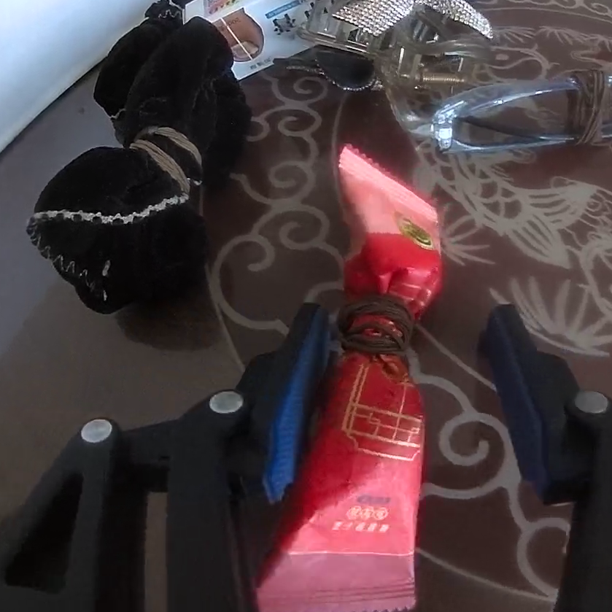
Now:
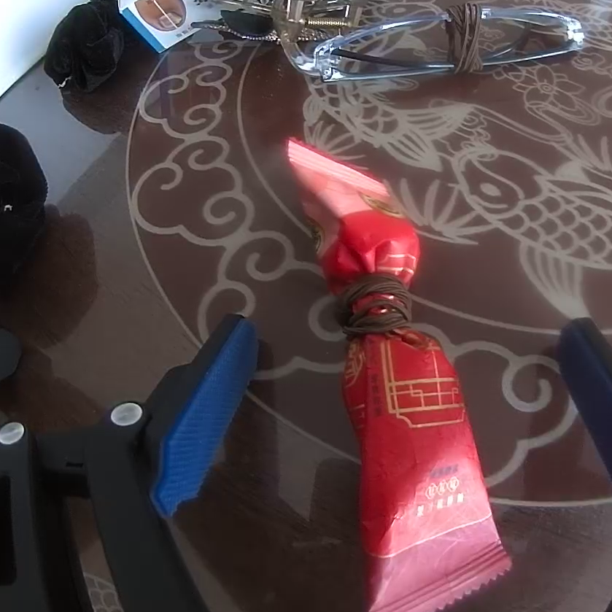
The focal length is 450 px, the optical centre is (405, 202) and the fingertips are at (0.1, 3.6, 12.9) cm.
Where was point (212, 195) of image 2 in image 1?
[313, 285]
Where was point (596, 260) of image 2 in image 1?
out of view
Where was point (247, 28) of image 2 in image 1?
[343, 73]
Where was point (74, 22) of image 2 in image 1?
[134, 46]
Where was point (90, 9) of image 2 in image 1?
[151, 30]
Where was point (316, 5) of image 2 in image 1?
[436, 60]
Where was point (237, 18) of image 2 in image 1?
[332, 60]
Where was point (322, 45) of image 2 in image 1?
[443, 110]
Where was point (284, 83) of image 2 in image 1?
[383, 140]
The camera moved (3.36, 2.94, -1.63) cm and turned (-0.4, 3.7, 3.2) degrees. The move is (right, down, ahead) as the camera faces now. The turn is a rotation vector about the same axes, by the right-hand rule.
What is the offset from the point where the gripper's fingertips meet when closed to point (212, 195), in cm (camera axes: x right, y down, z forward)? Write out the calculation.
Match in image 1: (313, 285)
Lens distortion: large, but it has little effect on this depth
Without the rotation = (313, 285) rotated by (0.4, -3.7, -3.2) degrees = (287, 289)
Disparity in y = 289 - 195 = 94 px
Pixels from centre = 289 - 202 = 87 px
Depth = (focal length × move down - pixels from centre × move ahead) / disparity = (450 × 2.94 - 87 × (-1.63)) / 94 = (1323 - (-141.81)) / 94 = 1464.81 / 94 = 15.6 cm
Right of the camera ≈ -7.1 cm
Down from the camera ≈ -0.3 cm
Offset = (right, down, depth) - fingertips = (-7.1, -0.3, 15.6) - (0.1, 3.6, 12.9) = (-7.2, -3.9, 2.7) cm
Would the fingertips close on that exact spot? no
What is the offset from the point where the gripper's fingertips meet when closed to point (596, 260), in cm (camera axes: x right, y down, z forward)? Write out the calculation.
Match in image 1: out of view, so can't triangulate
Depth by eye ≈ 13.9 cm
Right of the camera ≈ 6.3 cm
Down from the camera ≈ 1.9 cm
Offset = (right, down, depth) - fingertips = (6.3, 1.9, 13.9) - (0.1, 3.6, 12.9) = (6.2, -1.7, 1.0) cm
Would the fingertips close on that exact spot? no
